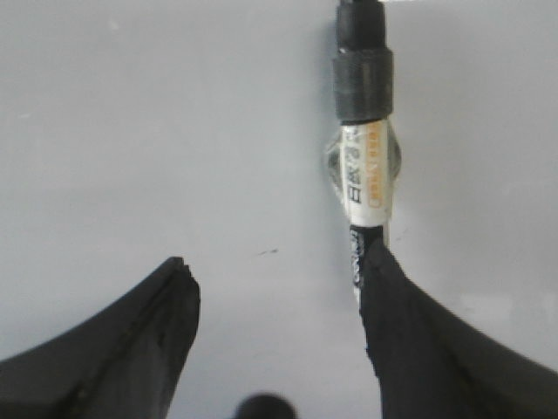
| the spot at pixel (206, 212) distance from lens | 0.204 metres. |
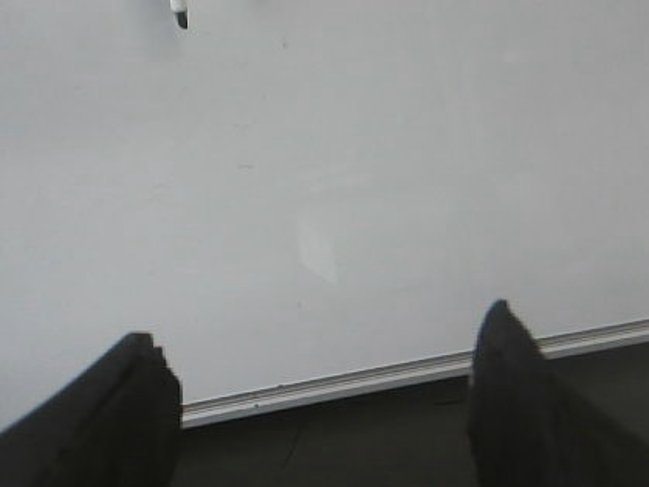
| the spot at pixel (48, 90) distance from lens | 0.375 metres. |
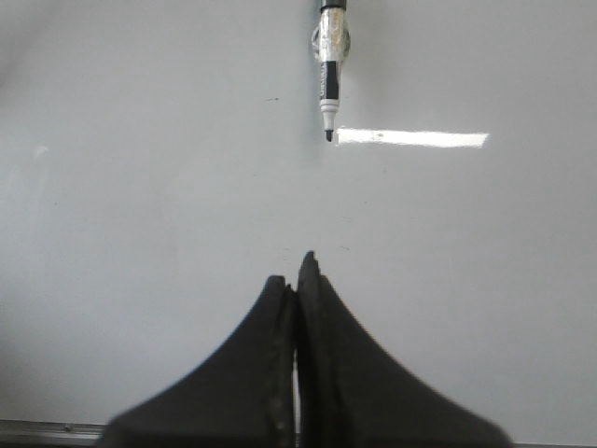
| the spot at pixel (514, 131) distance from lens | 0.363 metres. |
